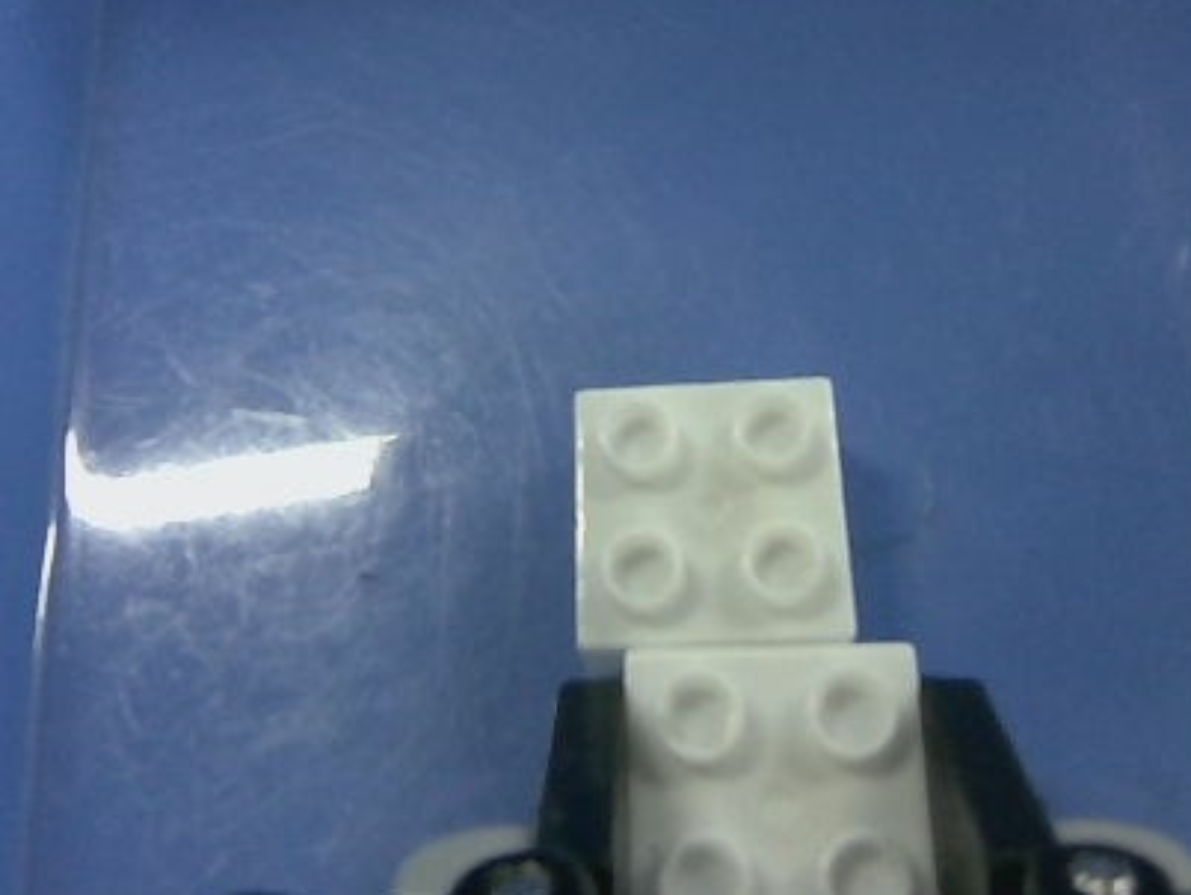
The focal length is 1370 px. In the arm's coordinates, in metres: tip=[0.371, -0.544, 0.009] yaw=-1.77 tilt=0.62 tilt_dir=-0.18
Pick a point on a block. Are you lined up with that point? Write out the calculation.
Block: at (777, 846)
Going straight down, the gripper lands at: (774, 775)
Error right in the image ~ -0.001 m
Error up in the image ~ -0.010 m
Image right, in the arm's axes = (cos(yaw), sin(yaw)) = (cos(-1.77), sin(-1.77)) = (-0.198, -0.980)
Image up, in the arm's axes = (-sin(yaw), cos(yaw)) = (0.980, -0.198)
Move = error right * image right + error up * image up = -0.001 * (-0.198, -0.980) + (-0.010) * (0.980, -0.198) = (-0.010, 0.003) m
New position = tip + move = (0.371, -0.544) + (-0.010, 0.003) = (0.361, -0.541) m
Distance to move = sqrt((-0.010)**2 + 0.003**2) = 0.010 m
Lined up (within 0.02 m)? 0.010 < 0.02, so yes
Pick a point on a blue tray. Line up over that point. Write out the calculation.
Blue tray: at (1029, 16)
Going straight down, the gripper lands at: (774, 775)
Error right in the image ~ 0.046 m
Error up in the image ~ 0.113 m
Image right, in the arm's axes = (cos(yaw), sin(yaw)) = (cos(-1.77), sin(-1.77)) = (-0.198, -0.980)
Image up, in the arm's axes = (-sin(yaw), cos(yaw)) = (0.980, -0.198)
Move = error right * image right + error up * image up = 0.046 * (-0.198, -0.980) + 0.113 * (0.980, -0.198) = (0.102, -0.067) m
New position = tip + move = (0.371, -0.544) + (0.102, -0.067) = (0.473, -0.611) m
Distance to move = sqrt(0.102**2 + (-0.067)**2) = 0.122 m
Lined up already (within 0.02 m)? 0.122 >= 0.02, so no
